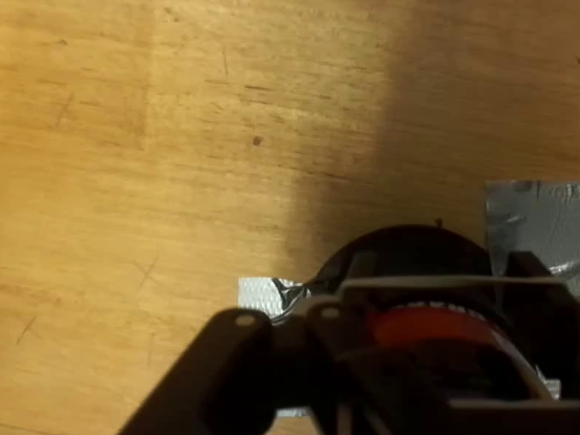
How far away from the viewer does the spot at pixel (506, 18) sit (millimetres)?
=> The depth is 223 millimetres.
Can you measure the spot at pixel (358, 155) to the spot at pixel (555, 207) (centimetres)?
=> Straight line: 9.1 centimetres.
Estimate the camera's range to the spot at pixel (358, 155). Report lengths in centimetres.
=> 24.0 centimetres or so.
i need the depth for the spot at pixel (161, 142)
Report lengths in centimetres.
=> It's roughly 25.3 centimetres from the lens.
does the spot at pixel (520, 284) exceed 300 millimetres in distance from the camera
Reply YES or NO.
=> NO
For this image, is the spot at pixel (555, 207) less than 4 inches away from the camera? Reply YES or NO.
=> NO
